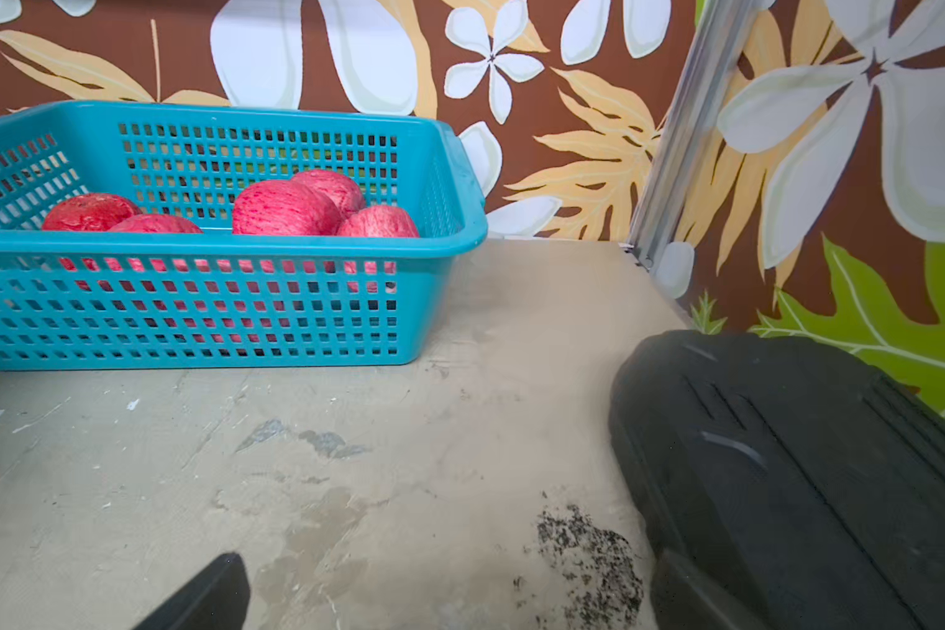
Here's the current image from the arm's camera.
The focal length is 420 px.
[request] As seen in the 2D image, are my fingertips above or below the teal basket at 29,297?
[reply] Below.
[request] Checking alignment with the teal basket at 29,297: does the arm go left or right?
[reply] Left.
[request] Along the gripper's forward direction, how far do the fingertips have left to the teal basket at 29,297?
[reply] 0.142 metres.
